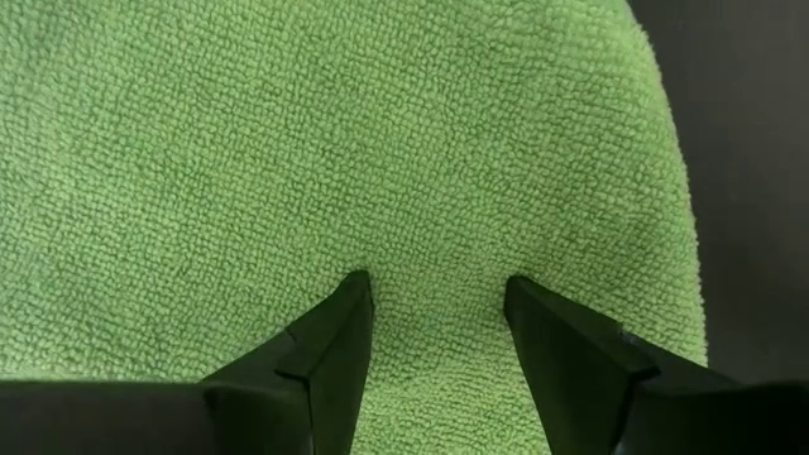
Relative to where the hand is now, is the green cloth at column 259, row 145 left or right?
Looks like left.
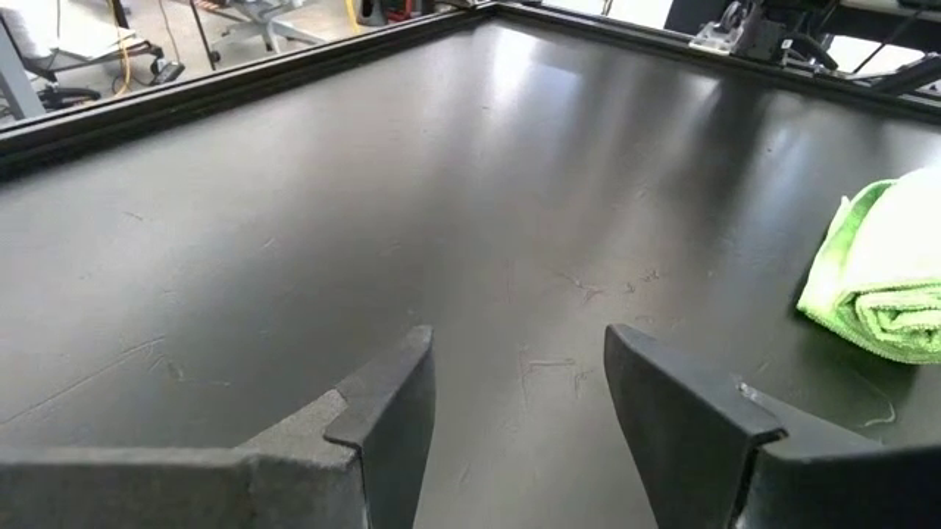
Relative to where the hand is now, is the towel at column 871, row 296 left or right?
Looks like right.
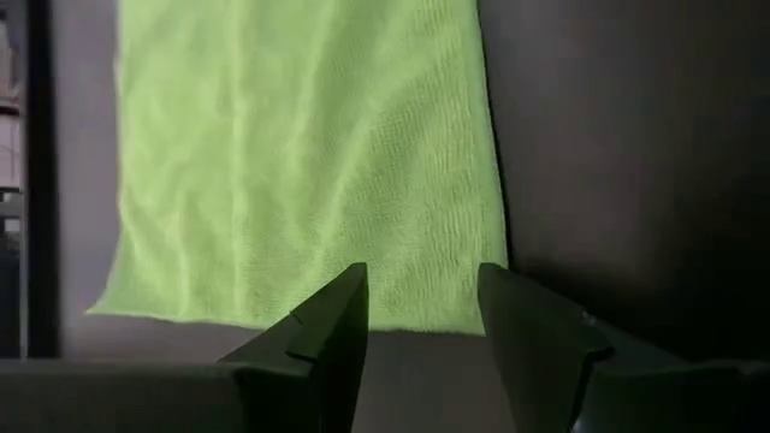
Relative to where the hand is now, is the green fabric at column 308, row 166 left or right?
Looks like left.
